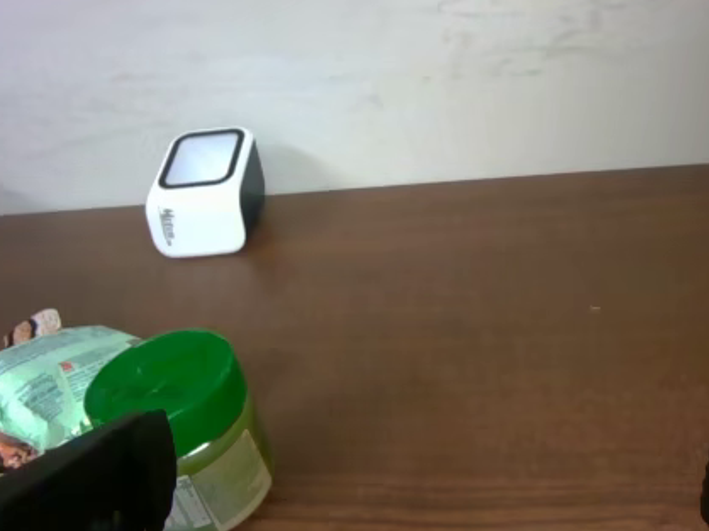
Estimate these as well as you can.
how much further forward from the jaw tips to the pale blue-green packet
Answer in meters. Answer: 0.157 meters
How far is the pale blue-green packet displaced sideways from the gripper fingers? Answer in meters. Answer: 0.219 meters to the left
